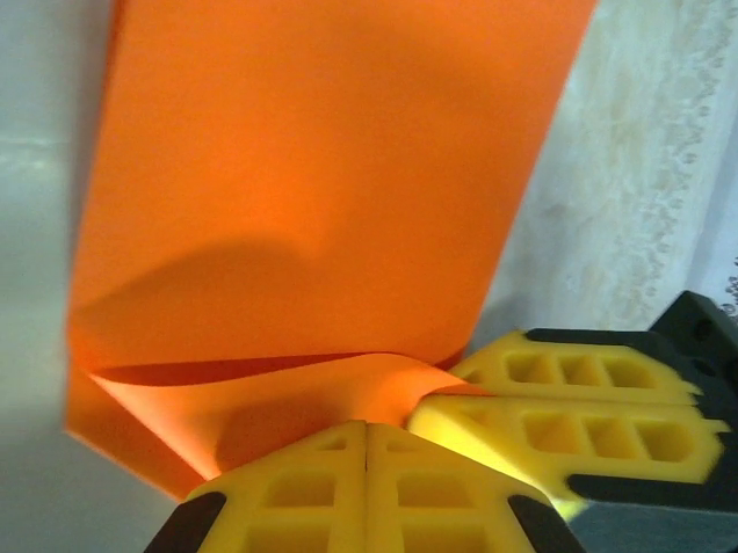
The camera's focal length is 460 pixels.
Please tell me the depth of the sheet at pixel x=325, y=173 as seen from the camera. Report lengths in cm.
7.8 centimeters.
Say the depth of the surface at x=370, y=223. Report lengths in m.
0.090 meters.
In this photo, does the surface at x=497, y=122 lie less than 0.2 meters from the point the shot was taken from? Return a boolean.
True
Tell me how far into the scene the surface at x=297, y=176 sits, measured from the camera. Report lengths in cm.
7.3 centimeters.
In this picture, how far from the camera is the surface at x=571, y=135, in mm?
159 millimeters.
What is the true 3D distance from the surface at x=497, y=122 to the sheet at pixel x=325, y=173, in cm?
5.9 centimeters.
